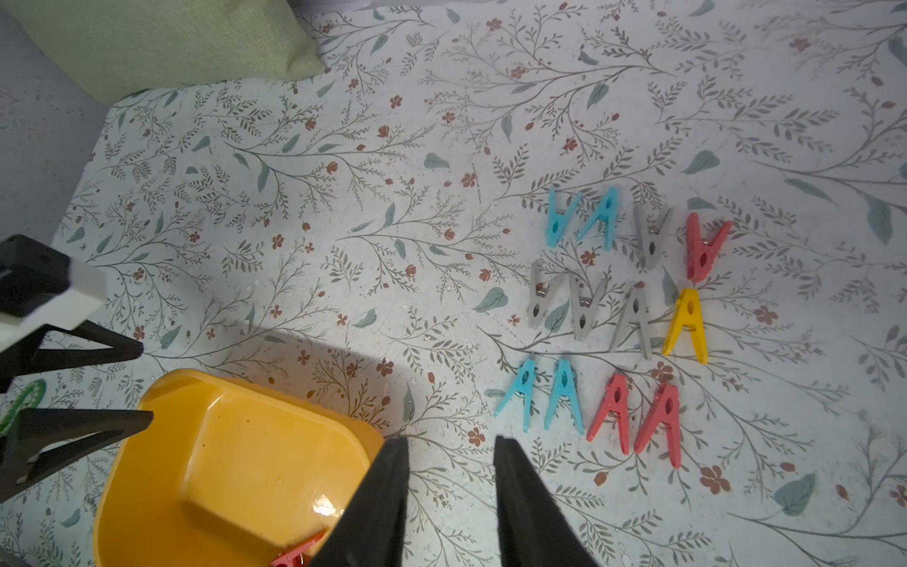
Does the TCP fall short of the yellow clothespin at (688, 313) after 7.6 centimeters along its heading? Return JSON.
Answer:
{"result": true}
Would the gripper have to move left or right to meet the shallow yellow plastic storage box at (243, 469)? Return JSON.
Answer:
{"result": "left"}
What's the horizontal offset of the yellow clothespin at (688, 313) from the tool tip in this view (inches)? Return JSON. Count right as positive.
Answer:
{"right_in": 7.6}
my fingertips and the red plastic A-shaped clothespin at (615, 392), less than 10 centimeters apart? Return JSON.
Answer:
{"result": false}
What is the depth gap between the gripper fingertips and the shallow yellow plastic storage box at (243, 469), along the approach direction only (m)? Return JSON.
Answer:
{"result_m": 0.141}
